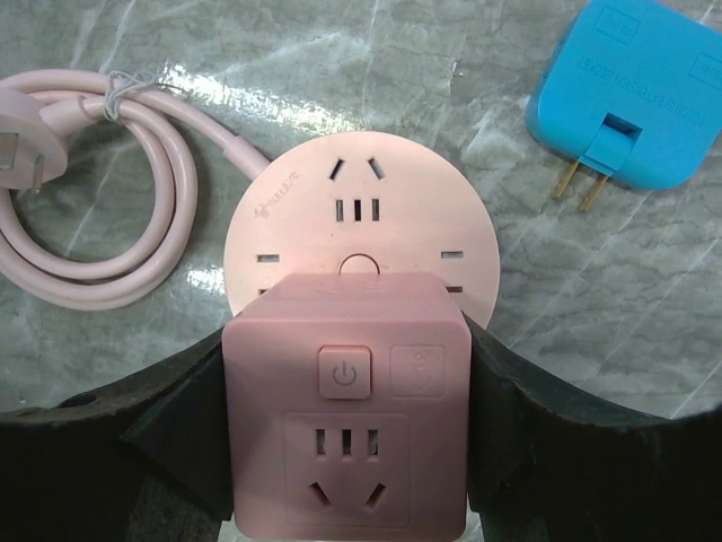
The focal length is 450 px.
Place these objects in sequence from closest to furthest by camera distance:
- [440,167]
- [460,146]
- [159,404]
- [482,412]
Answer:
[159,404] → [482,412] → [440,167] → [460,146]

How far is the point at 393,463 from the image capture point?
0.11 m

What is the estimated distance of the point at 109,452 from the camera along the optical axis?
0.210 ft

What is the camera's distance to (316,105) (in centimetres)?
17.7

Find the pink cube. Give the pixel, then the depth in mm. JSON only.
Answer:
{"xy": [345, 339], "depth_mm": 103}

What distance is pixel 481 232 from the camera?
0.507ft

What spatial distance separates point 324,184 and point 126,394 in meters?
0.09

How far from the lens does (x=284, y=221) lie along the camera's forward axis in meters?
0.15

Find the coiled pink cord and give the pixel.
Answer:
(102, 215)

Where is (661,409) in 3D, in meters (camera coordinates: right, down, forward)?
(0.129, 0.062, 0.194)

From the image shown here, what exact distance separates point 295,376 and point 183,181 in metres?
0.11

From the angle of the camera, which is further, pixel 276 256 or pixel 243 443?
pixel 276 256

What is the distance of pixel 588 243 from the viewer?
0.18 meters

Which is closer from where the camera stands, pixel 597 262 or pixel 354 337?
pixel 354 337

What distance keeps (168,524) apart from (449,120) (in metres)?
0.16

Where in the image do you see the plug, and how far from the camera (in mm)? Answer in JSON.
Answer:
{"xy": [632, 96], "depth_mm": 157}

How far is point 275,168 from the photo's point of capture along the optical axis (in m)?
0.15

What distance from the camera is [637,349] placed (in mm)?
190

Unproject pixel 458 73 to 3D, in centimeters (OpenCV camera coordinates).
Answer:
(3.5, -7.6, 17.3)
